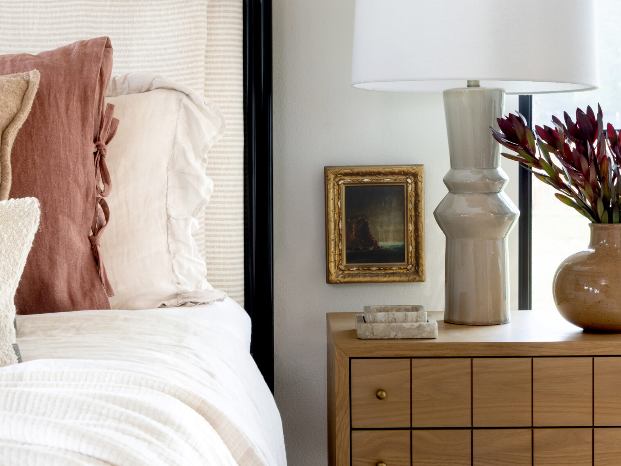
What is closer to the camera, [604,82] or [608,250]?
[608,250]

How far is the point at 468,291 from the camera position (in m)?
1.60

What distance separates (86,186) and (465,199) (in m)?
0.77

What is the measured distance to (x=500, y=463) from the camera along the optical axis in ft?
4.85

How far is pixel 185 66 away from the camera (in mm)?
1675

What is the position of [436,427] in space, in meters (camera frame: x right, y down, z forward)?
(0.24, 0.37, 1.48)

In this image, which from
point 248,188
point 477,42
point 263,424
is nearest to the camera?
point 263,424

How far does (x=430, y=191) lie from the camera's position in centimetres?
191

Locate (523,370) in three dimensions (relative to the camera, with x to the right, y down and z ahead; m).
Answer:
(0.40, 0.26, 1.46)

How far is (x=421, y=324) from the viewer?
1480 mm

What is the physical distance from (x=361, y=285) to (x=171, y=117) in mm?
670

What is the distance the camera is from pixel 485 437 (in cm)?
147

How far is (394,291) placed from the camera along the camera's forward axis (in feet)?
6.31

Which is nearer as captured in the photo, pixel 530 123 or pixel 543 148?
pixel 543 148

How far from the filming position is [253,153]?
176 centimetres

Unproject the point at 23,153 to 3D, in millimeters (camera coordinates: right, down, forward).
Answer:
(-511, -141, 1327)

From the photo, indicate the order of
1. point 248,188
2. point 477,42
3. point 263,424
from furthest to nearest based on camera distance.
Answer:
point 248,188, point 477,42, point 263,424

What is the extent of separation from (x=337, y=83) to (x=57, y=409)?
1.33 m

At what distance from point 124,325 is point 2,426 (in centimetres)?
52

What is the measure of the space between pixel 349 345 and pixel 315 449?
577mm

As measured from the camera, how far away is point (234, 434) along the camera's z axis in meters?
0.90

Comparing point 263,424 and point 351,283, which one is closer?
point 263,424

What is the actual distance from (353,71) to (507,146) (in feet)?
1.15
